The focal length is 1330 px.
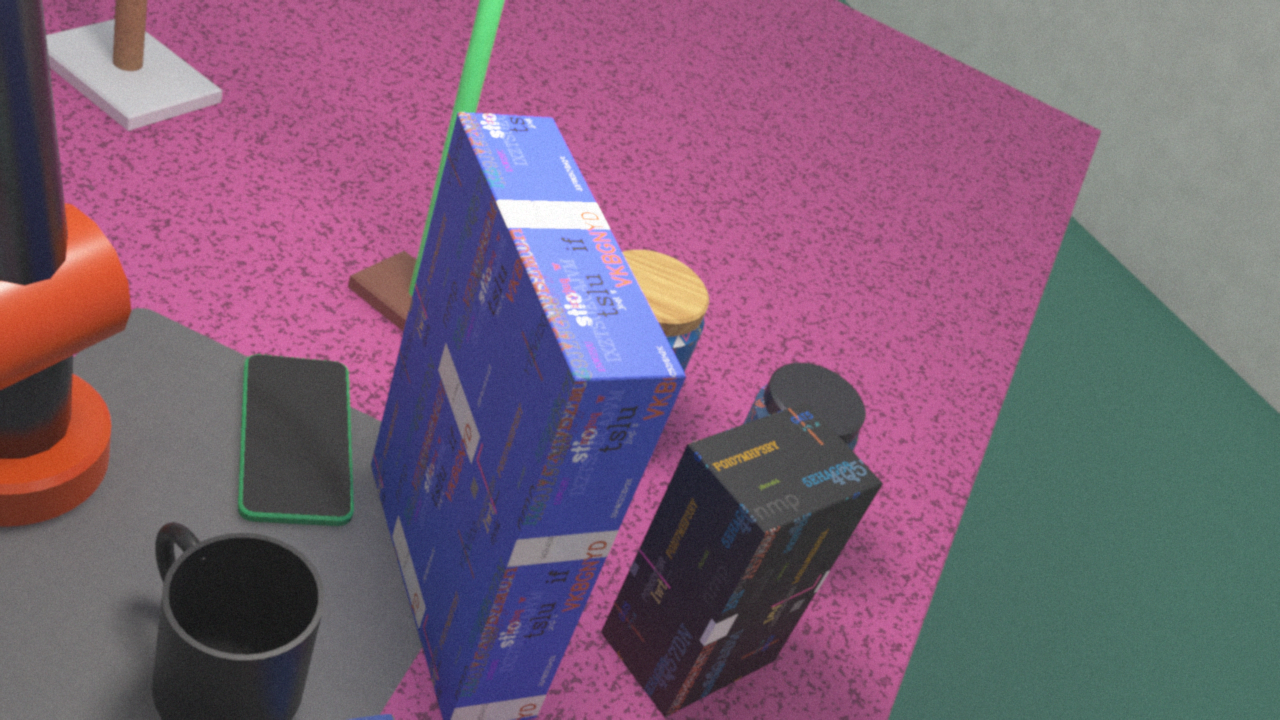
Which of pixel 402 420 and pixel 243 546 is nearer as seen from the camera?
pixel 243 546

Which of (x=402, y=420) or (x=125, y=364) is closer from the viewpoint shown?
(x=402, y=420)

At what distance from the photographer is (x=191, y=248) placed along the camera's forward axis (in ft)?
3.15

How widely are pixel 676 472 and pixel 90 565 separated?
331mm

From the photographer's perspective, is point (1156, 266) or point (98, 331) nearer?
point (98, 331)

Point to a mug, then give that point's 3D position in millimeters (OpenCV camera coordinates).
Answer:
(233, 616), at (-224, 141, 733)

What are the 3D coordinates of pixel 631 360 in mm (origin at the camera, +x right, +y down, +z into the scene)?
(-4, 0, 581)

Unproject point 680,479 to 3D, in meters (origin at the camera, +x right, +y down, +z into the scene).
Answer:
(0.022, 0.065, 0.720)

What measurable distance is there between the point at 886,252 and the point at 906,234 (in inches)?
1.88

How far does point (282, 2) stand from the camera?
1248 millimetres

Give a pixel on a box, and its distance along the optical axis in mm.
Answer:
[736, 554], 697 mm

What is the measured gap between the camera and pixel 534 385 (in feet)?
1.98

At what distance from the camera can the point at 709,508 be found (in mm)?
706

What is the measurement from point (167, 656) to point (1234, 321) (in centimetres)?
258.3

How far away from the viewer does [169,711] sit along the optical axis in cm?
67.8

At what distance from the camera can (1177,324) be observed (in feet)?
9.36

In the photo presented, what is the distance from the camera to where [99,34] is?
3.593ft

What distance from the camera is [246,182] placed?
103.4 cm

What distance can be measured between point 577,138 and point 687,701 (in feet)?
1.98
